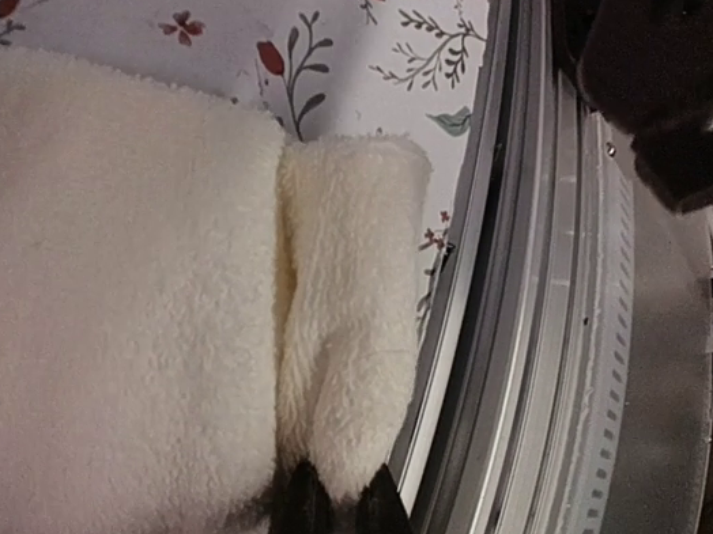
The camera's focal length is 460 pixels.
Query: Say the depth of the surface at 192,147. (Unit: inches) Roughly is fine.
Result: 3 in.
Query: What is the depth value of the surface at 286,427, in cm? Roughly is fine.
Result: 9 cm.
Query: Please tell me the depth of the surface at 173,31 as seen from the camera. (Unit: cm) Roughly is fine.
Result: 10 cm.
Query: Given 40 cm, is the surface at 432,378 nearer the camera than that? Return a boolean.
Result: True
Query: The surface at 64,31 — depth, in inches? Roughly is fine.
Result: 3 in.
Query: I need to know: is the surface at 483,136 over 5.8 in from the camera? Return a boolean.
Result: True
